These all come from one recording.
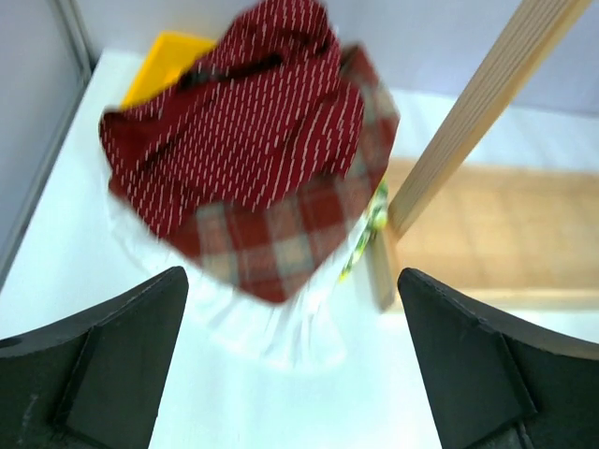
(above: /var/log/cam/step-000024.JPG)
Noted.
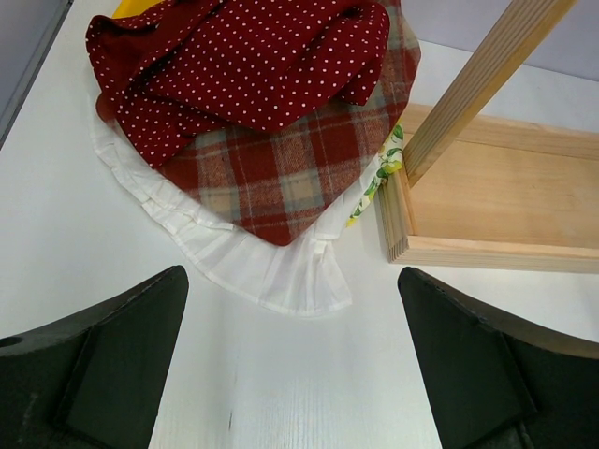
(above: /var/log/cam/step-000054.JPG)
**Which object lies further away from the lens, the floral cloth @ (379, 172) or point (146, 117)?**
The floral cloth @ (379, 172).

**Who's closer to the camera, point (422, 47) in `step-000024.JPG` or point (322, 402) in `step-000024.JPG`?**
Point (322, 402) in `step-000024.JPG`.

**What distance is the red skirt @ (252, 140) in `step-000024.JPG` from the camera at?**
Roughly 392 mm.

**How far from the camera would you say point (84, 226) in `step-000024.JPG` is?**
Roughly 485 mm.

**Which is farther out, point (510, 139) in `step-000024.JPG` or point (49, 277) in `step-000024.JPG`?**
Point (510, 139) in `step-000024.JPG`.

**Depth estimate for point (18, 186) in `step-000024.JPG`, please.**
Roughly 497 mm.

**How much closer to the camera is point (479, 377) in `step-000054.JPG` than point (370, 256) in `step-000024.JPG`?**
438 mm.

